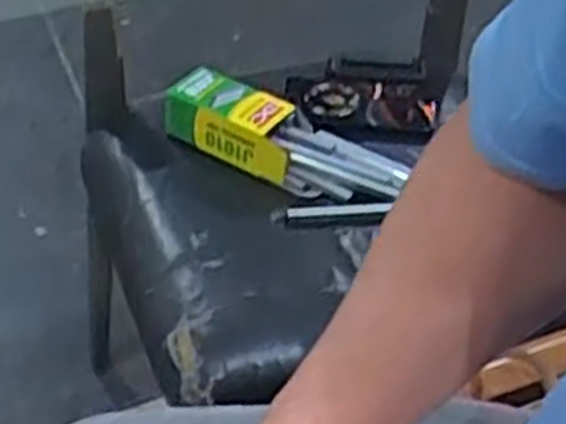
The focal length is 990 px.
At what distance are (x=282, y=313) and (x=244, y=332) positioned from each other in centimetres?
3.9

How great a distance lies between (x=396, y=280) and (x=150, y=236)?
50.5cm

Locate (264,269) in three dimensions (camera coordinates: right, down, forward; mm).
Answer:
(-16, 51, 878)

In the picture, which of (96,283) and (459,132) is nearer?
(459,132)

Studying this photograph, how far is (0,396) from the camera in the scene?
1.333 m

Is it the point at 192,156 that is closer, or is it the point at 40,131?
the point at 192,156

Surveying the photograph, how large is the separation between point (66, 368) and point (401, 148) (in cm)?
61.9

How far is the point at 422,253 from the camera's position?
440mm

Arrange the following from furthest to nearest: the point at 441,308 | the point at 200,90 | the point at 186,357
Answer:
the point at 200,90 > the point at 186,357 > the point at 441,308

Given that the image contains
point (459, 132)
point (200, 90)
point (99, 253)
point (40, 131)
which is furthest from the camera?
point (40, 131)

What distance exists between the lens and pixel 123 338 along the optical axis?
136.6cm

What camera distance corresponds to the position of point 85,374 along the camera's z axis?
1.357 m

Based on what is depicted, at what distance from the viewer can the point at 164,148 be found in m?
1.043

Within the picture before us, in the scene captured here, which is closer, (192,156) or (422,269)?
(422,269)

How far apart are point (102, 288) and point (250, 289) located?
38.2cm

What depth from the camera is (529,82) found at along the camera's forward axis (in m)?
0.401

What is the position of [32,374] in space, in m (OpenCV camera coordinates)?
(-0.352, 0.228, 1.364)

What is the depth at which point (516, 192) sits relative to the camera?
17.30 inches

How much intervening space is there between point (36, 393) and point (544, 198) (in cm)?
103.2

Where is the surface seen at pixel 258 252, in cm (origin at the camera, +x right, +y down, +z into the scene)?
(-2.2, 3.6, 89.2)

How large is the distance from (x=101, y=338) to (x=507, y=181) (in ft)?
2.748

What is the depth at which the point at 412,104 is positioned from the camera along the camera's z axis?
1.062 metres

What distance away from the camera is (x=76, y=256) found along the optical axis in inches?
62.85
